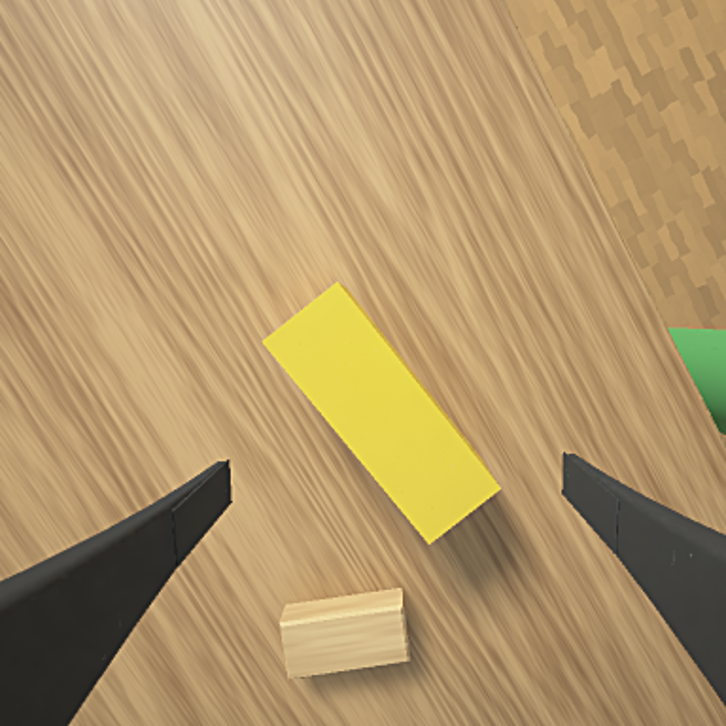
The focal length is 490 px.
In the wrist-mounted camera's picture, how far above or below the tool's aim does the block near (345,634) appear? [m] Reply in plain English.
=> It's 0.126 metres down.
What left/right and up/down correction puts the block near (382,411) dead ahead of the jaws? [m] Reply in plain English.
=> Just 0.007 metres left and 0.002 metres up.
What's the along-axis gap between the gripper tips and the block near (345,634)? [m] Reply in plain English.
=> Roughly 0.108 metres.
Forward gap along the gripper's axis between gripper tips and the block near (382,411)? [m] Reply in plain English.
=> Looks like 0.081 metres.
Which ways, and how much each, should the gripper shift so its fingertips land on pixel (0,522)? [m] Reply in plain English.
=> Looks like 0.217 metres left, 0.069 metres down and 0.126 metres forward.
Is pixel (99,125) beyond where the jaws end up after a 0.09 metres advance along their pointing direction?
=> Yes.
